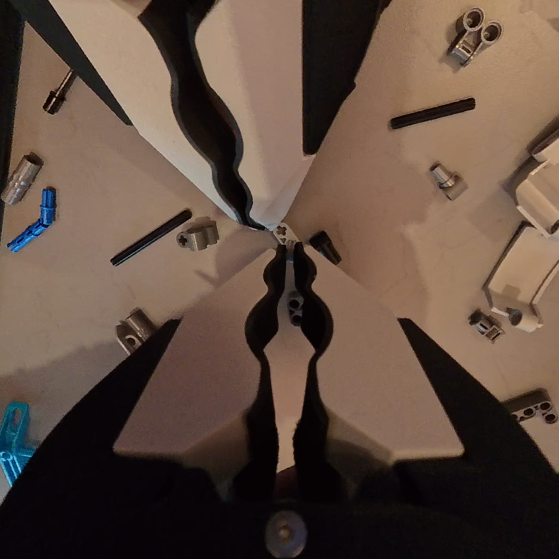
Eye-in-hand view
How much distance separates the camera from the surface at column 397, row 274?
16.9 centimetres

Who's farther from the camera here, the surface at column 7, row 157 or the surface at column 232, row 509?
the surface at column 7, row 157

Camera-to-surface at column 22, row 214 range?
17.8 centimetres

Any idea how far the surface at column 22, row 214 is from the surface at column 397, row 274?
18.1 centimetres

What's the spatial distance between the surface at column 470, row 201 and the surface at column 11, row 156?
20.5 centimetres

